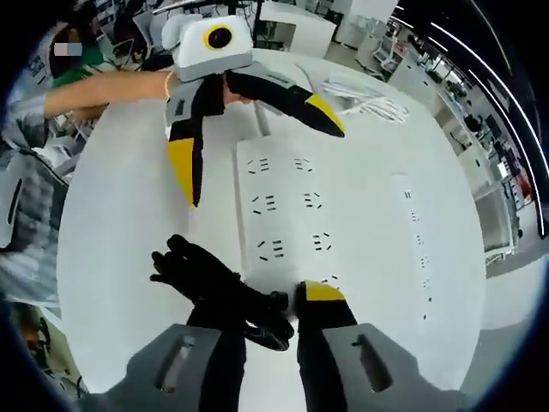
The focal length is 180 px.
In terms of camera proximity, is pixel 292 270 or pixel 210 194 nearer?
pixel 292 270

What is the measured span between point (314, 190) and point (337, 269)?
91 millimetres

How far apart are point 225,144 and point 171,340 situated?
22.8cm

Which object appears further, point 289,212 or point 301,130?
point 301,130

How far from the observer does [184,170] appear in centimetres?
10.8

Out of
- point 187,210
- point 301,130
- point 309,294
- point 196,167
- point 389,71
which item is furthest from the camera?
point 389,71

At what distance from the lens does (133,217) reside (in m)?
0.172

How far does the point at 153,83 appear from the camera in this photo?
0.166m

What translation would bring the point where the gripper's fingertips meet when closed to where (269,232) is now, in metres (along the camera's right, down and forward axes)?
(-0.015, -0.031, 0.042)

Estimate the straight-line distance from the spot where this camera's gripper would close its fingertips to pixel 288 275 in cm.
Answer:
2.9

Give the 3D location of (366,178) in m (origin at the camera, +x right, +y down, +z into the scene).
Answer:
(0.145, -0.042, 0.255)

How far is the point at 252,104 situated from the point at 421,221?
368 mm

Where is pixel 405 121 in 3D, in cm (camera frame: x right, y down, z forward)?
(37.9, -24.4, 37.8)

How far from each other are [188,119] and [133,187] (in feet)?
0.462

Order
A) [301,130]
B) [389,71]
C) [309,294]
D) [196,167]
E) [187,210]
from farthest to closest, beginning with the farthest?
[389,71] > [301,130] > [187,210] > [196,167] > [309,294]

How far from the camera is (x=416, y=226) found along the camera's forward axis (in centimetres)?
24.6

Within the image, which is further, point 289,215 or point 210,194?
point 210,194

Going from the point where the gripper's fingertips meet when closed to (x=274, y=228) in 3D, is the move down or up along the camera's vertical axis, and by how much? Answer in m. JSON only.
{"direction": "up", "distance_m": 0.034}

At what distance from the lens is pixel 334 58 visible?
2086mm

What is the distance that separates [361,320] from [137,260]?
0.279 metres

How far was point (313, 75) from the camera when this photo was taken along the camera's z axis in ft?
1.151

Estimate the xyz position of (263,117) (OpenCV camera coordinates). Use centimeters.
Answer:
(-1.5, -13.9, 26.1)

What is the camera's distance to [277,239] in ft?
0.548

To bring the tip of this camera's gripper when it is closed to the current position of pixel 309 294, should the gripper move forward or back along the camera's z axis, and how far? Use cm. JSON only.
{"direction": "back", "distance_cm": 3.6}

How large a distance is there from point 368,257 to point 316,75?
0.414m

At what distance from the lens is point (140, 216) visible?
0.574ft

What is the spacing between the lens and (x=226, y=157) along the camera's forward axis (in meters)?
0.223
